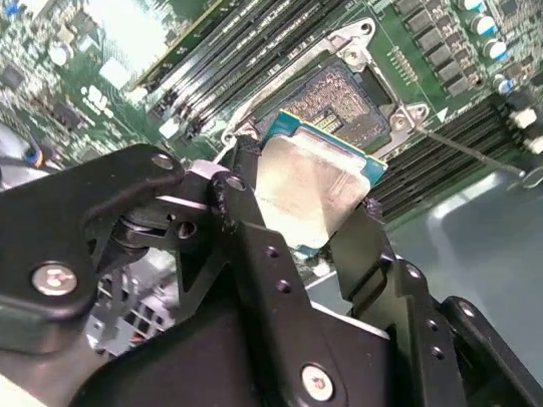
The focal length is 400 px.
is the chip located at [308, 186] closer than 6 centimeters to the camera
no
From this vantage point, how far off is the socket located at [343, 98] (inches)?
roughly 8.4 inches
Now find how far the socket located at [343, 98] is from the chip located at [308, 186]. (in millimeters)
roughly 90 millimeters
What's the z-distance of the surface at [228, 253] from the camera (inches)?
roughly 3.5 inches
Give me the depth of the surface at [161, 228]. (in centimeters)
roughly 10.3 centimeters
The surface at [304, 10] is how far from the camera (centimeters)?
roughly 19.3 centimeters
